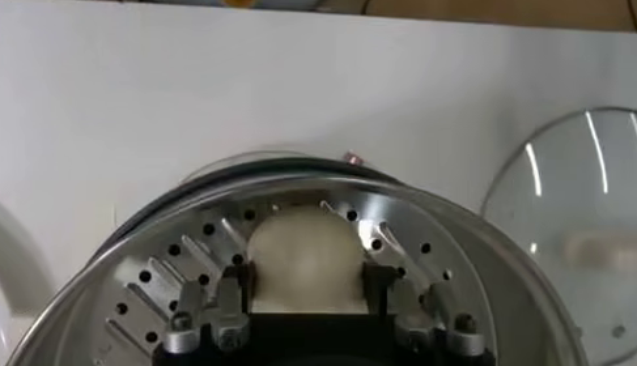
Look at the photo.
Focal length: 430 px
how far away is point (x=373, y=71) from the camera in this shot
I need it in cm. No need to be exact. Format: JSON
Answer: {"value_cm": 41}
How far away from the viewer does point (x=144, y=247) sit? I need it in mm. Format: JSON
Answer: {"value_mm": 236}
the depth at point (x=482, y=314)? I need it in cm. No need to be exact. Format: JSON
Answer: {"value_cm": 29}
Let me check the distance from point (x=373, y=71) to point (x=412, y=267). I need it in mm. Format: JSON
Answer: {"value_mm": 204}
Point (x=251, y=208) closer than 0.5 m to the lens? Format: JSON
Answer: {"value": true}
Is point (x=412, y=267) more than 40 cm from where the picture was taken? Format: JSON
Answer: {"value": false}
